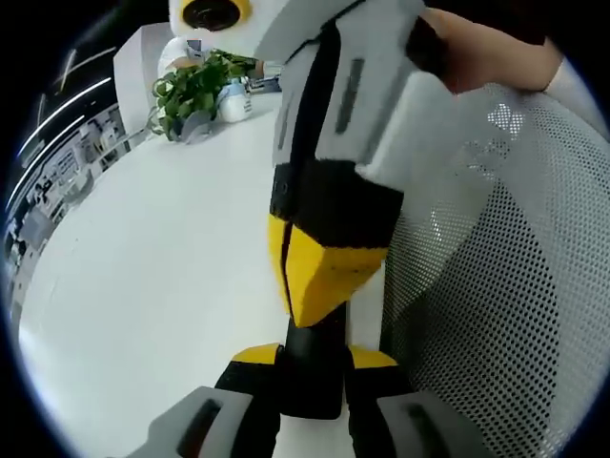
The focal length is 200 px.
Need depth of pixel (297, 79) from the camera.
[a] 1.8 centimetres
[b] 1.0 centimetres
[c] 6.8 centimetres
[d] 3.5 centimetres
c
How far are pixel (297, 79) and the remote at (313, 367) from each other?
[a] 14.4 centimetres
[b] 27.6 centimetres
a
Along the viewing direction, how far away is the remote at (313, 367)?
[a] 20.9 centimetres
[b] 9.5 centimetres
b
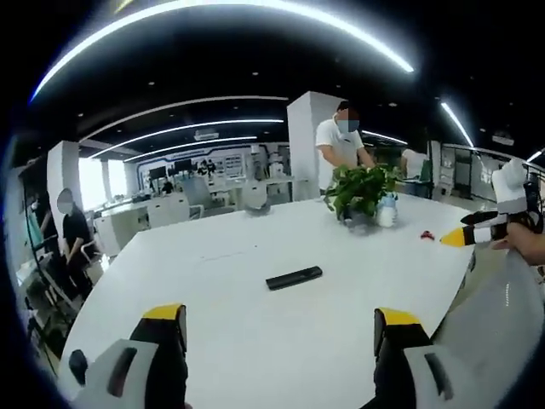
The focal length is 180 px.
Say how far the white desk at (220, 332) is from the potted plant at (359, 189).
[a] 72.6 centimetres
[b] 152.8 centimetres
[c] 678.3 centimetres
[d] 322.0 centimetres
a
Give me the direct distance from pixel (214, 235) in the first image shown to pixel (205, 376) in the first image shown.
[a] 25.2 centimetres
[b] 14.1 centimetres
b
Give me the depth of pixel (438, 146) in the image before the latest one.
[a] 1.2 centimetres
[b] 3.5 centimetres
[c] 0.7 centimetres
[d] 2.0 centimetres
b
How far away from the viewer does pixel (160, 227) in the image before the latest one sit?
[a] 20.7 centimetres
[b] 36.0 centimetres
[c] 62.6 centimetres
a
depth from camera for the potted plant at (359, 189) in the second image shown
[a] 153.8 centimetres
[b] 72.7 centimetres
b
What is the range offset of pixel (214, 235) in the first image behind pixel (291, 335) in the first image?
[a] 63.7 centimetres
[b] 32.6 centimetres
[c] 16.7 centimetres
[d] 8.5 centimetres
d
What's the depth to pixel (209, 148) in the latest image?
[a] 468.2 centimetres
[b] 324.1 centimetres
a
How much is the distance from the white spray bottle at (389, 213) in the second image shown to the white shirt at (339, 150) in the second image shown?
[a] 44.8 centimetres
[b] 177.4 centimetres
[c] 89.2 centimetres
c
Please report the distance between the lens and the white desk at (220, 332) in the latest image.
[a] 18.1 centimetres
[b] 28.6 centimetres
b
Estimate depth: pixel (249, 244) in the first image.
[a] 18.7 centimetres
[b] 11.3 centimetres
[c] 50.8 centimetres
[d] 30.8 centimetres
a
